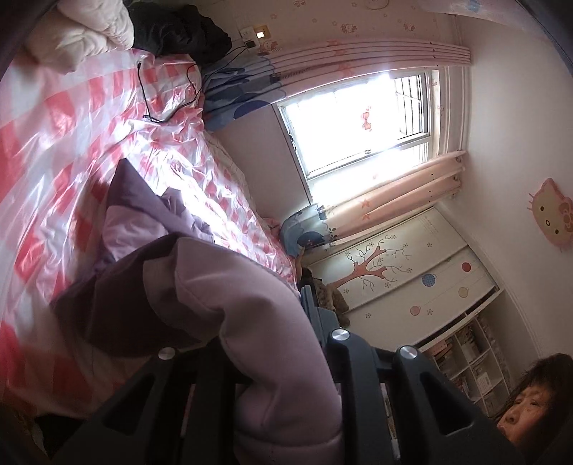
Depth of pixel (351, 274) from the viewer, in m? about 2.116 metres
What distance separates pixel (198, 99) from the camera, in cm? about 76.2 centimetres
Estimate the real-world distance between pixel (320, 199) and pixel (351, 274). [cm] about 85.5 centimetres
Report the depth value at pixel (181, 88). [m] about 0.611 metres
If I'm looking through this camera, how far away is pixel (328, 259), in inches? about 90.3 inches
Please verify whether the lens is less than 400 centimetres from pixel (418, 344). yes
